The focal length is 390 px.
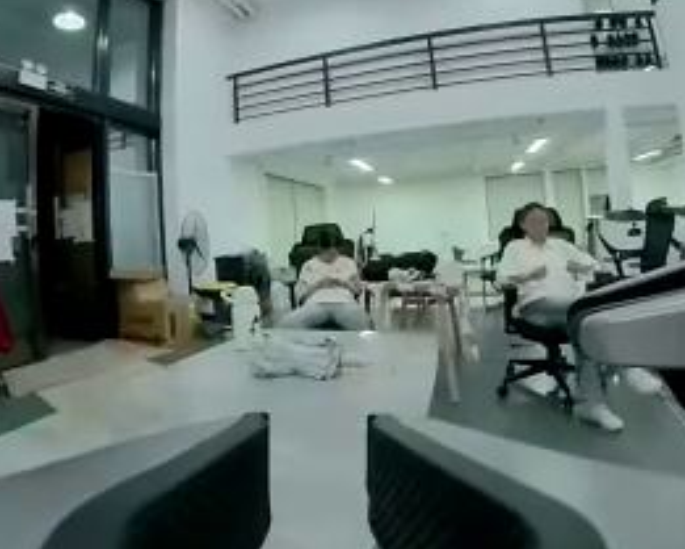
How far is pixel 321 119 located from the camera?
5.210 meters

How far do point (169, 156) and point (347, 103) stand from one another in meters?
2.498

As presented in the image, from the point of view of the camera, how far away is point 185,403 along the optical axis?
0.779 m

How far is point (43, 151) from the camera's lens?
11.339ft

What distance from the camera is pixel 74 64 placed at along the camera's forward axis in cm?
337.3

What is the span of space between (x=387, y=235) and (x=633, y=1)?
224.88 inches

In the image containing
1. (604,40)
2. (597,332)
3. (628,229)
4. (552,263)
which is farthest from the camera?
(604,40)

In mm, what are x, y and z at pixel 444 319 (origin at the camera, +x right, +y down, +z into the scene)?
(614, 273, 2352)

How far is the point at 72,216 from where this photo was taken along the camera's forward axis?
12.562 feet

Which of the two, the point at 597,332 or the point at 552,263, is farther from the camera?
the point at 552,263

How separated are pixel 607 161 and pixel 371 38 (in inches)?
140.23

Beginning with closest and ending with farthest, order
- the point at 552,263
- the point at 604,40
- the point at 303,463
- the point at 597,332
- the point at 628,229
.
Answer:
the point at 597,332, the point at 303,463, the point at 552,263, the point at 628,229, the point at 604,40

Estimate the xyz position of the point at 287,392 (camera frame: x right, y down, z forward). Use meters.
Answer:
(-0.116, 0.255, 0.833)

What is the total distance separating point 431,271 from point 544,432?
1.087 meters

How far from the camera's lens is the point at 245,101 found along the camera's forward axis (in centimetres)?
560.8

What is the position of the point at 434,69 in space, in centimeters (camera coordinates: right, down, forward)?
(124.6, -268.3, 472.9)

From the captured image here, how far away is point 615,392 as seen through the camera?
2.158 m

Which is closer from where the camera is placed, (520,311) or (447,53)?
(520,311)

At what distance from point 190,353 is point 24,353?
1.593 meters

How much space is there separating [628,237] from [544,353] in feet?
6.259

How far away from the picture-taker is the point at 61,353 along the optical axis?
338.5 cm

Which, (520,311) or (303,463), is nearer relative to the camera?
(303,463)

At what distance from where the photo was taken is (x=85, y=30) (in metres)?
3.420
